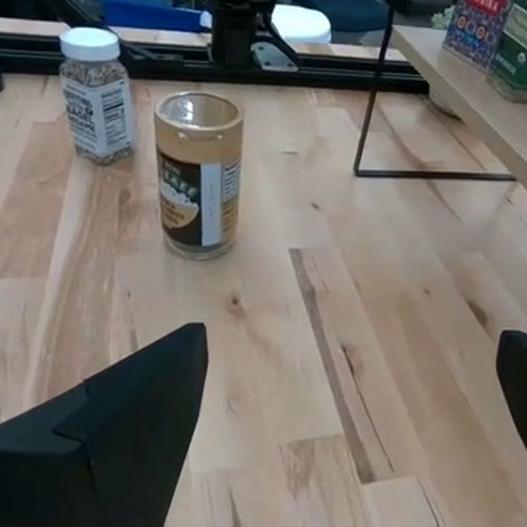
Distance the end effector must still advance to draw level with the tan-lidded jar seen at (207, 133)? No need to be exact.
214 millimetres
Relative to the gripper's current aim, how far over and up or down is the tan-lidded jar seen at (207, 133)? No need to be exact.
left 76 millimetres / up 28 millimetres
